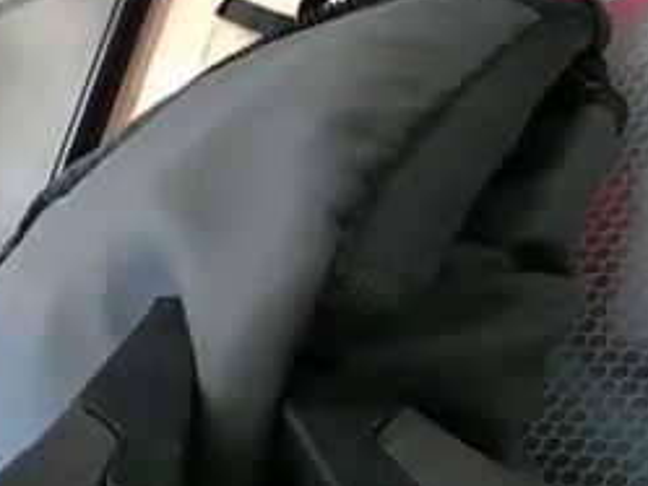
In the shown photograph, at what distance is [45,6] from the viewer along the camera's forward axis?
314.7 cm

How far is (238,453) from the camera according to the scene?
79 millimetres

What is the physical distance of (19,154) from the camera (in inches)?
109.14

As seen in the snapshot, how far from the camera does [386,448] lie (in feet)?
0.23

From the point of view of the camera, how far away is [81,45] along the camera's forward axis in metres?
2.81

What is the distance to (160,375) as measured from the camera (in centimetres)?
7.9

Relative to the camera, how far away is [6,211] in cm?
266.0
